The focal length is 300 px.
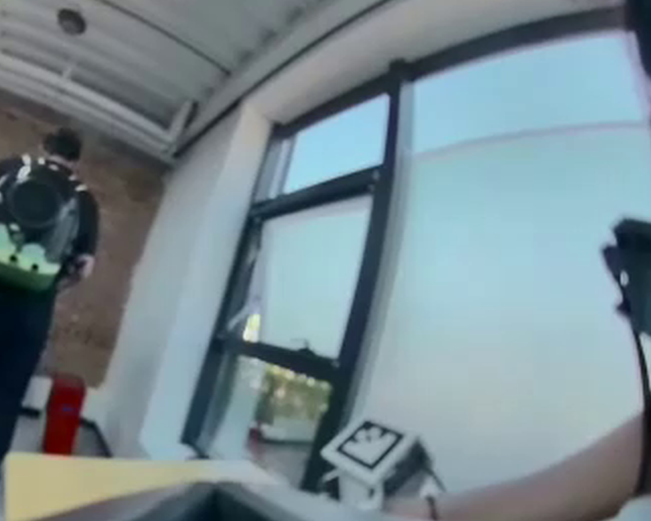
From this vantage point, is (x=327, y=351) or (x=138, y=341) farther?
(x=138, y=341)

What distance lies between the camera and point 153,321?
5.545 ft

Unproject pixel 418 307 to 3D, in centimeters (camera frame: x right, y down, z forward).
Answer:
(33.7, 15.8, 114.3)

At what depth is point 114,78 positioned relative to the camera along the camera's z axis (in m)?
2.058

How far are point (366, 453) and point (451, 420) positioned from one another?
0.816 m

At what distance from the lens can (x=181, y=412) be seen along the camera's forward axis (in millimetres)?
1459

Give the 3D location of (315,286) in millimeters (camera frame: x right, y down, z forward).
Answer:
(-46, 124, 1502)

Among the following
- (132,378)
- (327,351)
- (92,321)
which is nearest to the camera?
(327,351)

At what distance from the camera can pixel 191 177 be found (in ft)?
7.215

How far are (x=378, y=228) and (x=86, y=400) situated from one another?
255.6 cm

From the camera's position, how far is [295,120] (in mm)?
2127

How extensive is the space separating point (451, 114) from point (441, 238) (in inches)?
23.91

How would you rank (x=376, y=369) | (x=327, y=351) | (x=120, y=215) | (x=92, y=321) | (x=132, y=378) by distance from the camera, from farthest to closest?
1. (x=120, y=215)
2. (x=92, y=321)
3. (x=132, y=378)
4. (x=327, y=351)
5. (x=376, y=369)

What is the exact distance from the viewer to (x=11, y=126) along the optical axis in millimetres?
1594

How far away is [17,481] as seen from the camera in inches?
8.65

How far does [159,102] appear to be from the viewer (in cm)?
236.3

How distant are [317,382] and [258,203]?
3.772ft

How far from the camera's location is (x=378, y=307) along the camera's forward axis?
3.856 ft

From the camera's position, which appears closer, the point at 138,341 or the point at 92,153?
the point at 138,341

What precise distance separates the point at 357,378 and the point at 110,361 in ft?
7.300

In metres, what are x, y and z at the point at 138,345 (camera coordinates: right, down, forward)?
(-1.219, 0.544, 1.713)

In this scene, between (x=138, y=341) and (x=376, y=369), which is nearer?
(x=376, y=369)

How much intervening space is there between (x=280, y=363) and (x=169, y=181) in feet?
7.216
